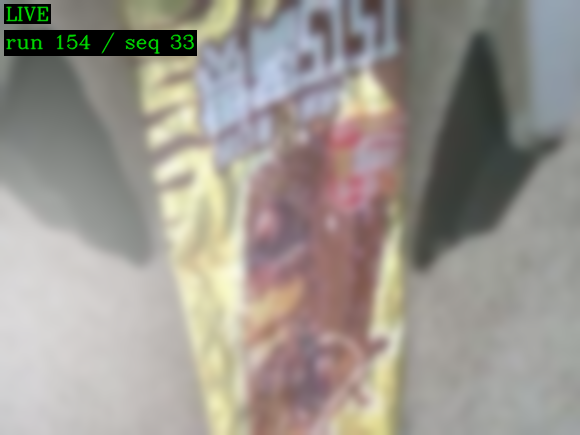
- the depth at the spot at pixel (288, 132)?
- 10.0 centimetres
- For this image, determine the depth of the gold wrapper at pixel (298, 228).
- 10.7 centimetres
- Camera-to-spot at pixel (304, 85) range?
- 9.8 centimetres
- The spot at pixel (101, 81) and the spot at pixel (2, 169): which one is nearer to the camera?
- the spot at pixel (2, 169)
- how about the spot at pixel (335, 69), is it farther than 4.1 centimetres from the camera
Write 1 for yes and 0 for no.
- 1
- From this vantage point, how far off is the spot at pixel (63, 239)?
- 11.5 centimetres
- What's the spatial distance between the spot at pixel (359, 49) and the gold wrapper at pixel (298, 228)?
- 3.8 centimetres
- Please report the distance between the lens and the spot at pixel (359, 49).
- 9.7 centimetres
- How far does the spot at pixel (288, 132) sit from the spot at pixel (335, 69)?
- 1.7 centimetres
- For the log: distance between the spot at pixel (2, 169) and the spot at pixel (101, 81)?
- 3.4 centimetres
